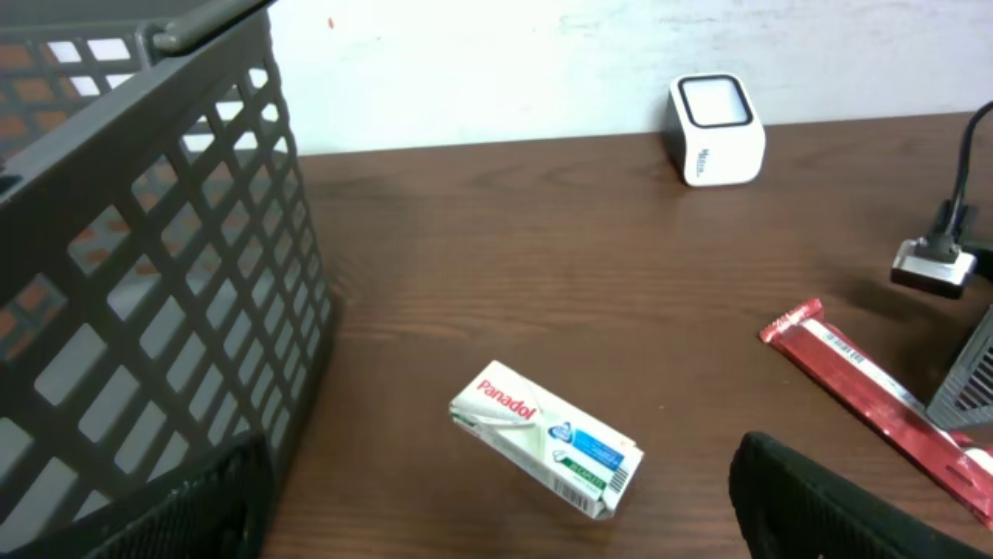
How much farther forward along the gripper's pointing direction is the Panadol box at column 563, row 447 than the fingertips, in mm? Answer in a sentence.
The Panadol box at column 563, row 447 lies ahead of the gripper tips, along the gripper axis, by 175 mm.
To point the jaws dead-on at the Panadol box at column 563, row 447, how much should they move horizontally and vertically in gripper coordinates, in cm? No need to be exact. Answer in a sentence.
In the gripper's frame, pointing the fingers straight at the Panadol box at column 563, row 447 calls for a shift of 4 cm to the right and 17 cm down.
